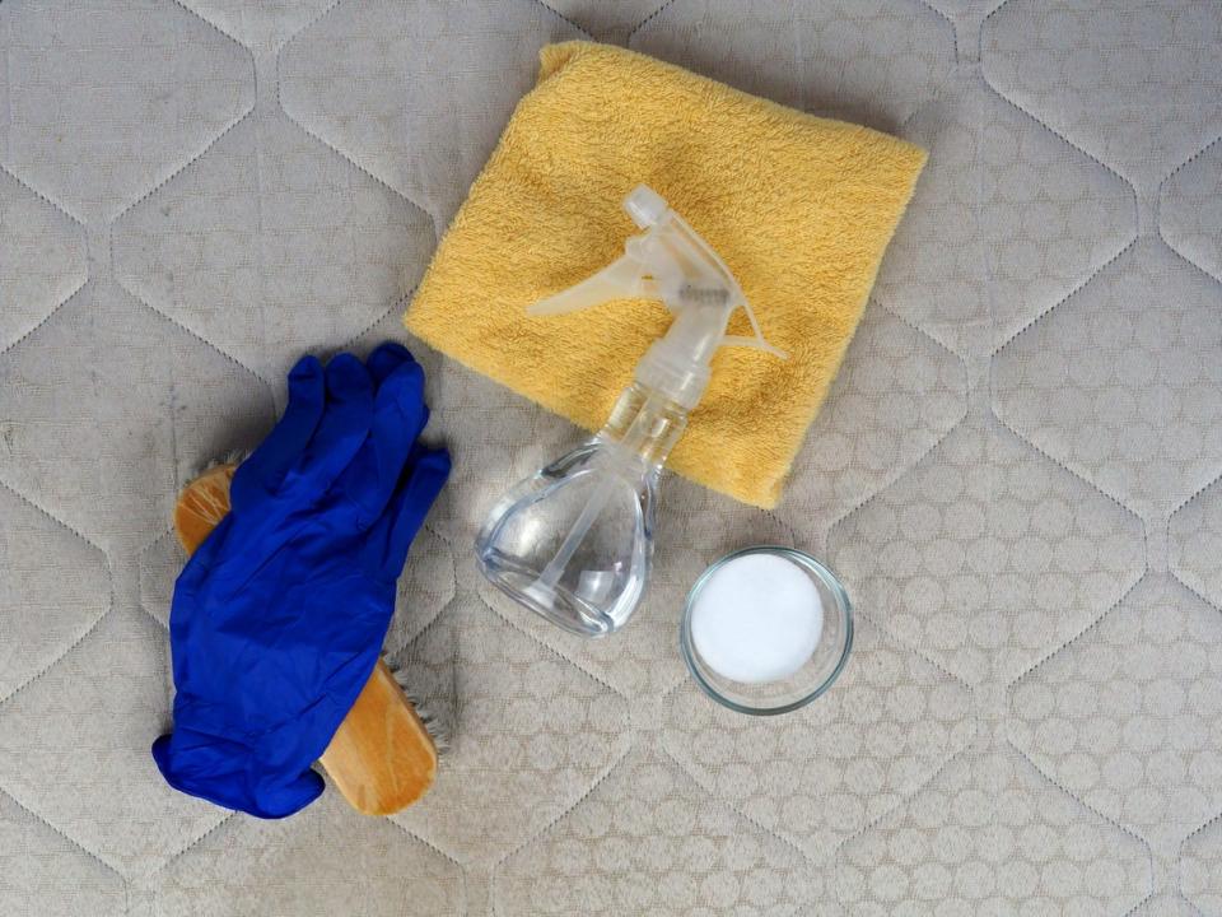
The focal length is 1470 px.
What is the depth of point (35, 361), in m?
0.746
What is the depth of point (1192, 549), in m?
0.732
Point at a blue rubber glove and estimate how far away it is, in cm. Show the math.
Position in the image: (298, 585)
Edge pixels: (218, 803), (390, 344)
Size in pixels = sqrt((390 - 218)^2 + (803 - 344)^2) = 490 px
True size: about 23.9 cm
Depth = focal length * true size / size in pixels = 1470 * 23.9 / 490 = 71.7 cm
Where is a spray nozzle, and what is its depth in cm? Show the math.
Position in the image: (677, 287)
Edge pixels: (624, 200), (708, 378)
Size in pixels = sqrt((708 - 624)^2 + (378 - 200)^2) = 197 px
True size: about 9.0 cm
Depth = focal length * true size / size in pixels = 1470 * 9.0 / 197 = 67.2 cm
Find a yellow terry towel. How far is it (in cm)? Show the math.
Position in the image: (726, 191)
Edge pixels: (447, 233), (875, 268)
Size in pixels = sqrt((875 - 447)^2 + (268 - 233)^2) = 429 px
True size: about 20.7 cm
Depth = focal length * true size / size in pixels = 1470 * 20.7 / 429 = 70.9 cm
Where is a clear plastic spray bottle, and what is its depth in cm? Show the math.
Position in the image: (618, 468)
Edge pixels: (549, 617), (694, 231)
Size in pixels = sqrt((694 - 549)^2 + (617 - 231)^2) = 412 px
True size: about 19.4 cm
Depth = focal length * true size / size in pixels = 1470 * 19.4 / 412 = 69.2 cm
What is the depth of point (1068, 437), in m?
0.731
